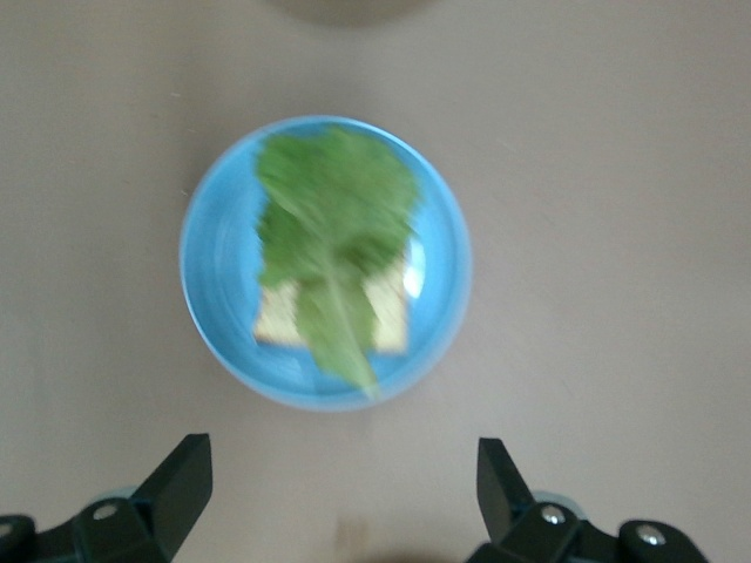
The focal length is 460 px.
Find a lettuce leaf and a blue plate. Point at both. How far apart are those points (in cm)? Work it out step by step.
Lettuce leaf: at (343, 194), depth ≈ 30.3 cm
Blue plate: at (220, 245), depth ≈ 32.5 cm
Gap in the image plane ≈ 9.6 cm
Depth gap = 32.5 - 30.3 = 2.2 cm
Total distance = √(gap in the image plane² + depth gap²) = √(9.6² + 2.2²) = 9.8 cm
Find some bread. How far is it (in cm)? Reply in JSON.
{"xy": [275, 327], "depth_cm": 32.8}
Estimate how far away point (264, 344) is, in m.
0.33
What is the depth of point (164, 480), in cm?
11.9
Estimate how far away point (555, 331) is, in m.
0.34
